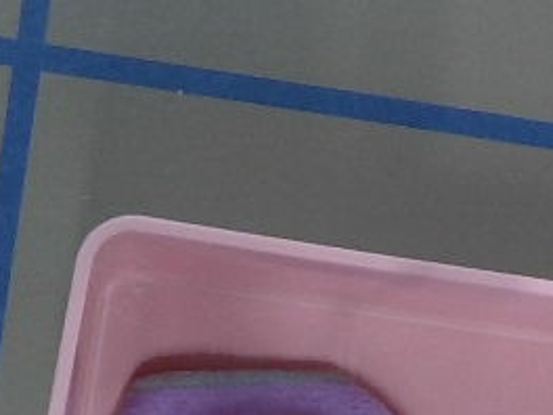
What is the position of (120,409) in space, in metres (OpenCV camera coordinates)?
(-0.057, 0.073, 0.344)

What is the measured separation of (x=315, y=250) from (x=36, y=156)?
13.5 cm

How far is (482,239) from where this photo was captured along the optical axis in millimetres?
382

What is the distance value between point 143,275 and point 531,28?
0.178 m

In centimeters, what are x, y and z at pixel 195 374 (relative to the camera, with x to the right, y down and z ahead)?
(-2.9, 6.0, 34.5)

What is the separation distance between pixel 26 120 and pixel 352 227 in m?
0.128

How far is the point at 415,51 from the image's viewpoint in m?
0.385

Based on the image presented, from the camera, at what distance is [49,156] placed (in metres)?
0.353

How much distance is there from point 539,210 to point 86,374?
0.604ft

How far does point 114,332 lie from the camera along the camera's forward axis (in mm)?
346

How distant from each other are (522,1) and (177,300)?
177 millimetres

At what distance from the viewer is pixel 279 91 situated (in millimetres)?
372

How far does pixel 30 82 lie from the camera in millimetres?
354

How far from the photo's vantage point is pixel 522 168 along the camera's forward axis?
1.273 feet

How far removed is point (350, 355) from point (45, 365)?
0.374 feet

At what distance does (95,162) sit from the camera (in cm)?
35.6

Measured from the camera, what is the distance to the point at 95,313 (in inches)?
13.43

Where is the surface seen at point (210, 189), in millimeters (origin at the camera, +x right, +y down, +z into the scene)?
(-25, -7, 363)
